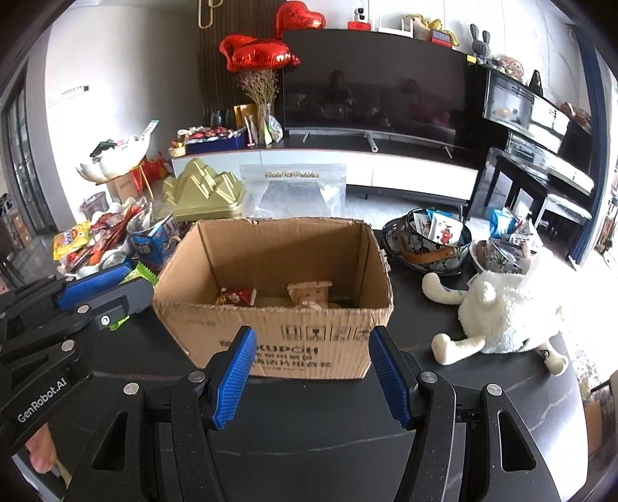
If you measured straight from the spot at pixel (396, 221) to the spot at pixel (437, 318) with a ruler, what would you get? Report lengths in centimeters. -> 25.9 cm.
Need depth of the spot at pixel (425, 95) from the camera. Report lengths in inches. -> 43.3 in.
